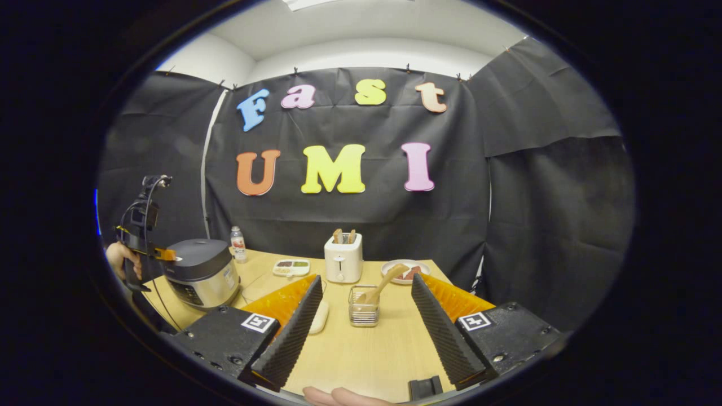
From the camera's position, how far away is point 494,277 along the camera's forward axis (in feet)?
2.484

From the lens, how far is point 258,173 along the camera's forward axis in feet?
2.960

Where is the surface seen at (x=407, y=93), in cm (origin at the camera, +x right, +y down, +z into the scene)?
(28.8, -83.7, 93.3)

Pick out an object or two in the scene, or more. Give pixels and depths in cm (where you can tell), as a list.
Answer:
- wire-mesh chopstick holder [364,313]
- closed grey-lidded rice cooker [203,273]
- tilted wooden spoon [383,286]: 38.5 cm
- light wooden table [373,354]

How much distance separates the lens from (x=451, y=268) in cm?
93.7

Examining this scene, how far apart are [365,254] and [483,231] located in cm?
72.2

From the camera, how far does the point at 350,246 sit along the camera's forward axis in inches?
24.07

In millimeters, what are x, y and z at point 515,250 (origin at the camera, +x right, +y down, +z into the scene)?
(758, 247, 638)

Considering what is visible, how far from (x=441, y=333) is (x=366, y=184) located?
2.932ft

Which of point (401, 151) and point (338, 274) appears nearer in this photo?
point (338, 274)

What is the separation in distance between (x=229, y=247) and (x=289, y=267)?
520mm

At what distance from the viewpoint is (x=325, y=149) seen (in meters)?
0.951

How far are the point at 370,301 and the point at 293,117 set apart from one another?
111.6 centimetres

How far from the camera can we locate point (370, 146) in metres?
0.945

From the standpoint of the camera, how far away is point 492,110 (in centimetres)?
73.5

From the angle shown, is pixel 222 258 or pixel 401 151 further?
pixel 401 151

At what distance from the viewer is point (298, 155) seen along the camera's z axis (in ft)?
3.087

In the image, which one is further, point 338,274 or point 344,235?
point 344,235
